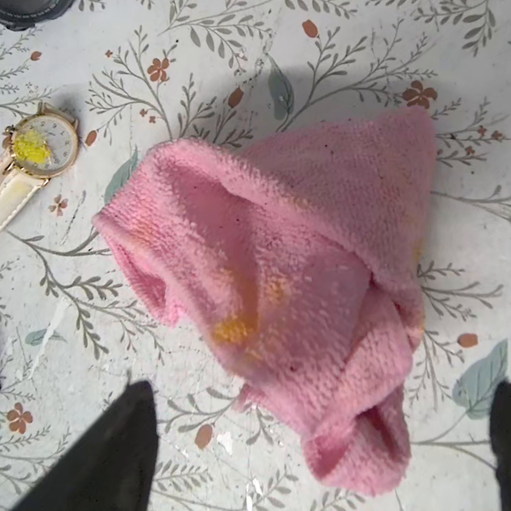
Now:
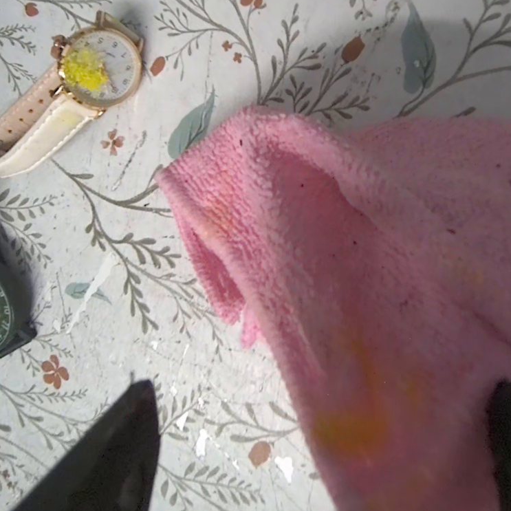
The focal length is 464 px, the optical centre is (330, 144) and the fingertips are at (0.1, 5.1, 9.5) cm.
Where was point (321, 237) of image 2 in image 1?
[211, 216]
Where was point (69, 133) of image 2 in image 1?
[21, 202]
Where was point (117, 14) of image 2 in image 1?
[55, 104]
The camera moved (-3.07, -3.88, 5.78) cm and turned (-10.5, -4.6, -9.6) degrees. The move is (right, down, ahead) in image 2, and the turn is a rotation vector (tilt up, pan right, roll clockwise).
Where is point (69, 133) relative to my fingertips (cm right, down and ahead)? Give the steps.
Same point in image 1: (21, 202)
Lens distortion: small, but non-square pixels can throw off triangulation
Depth ~ 19.6 cm
Right of the camera = (x - centre x) * depth / focal length = (69 - 330) * 19.6 / 464 = -11.0 cm
Down from the camera = (y - centre y) * depth / focal length = (133 - 144) * 19.6 / 464 = -0.5 cm
Offset = (right, down, depth) - fingertips = (-11.0, -0.5, 19.6) - (0.1, 5.1, 9.5) = (-11.1, -5.6, 10.1) cm
Would closing now pinch that exact spot? no
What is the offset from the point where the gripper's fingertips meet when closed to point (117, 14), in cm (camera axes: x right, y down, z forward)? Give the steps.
Same point in image 1: (55, 104)
Lens distortion: small, but non-square pixels can throw off triangulation
Depth ~ 20.5 cm
Right of the camera ~ -9.4 cm
Down from the camera ~ -5.4 cm
Offset = (right, down, depth) - fingertips = (-9.4, -5.4, 20.5) - (0.1, 5.1, 9.5) = (-9.5, -10.5, 11.0) cm
Would closing now pinch that exact spot? no
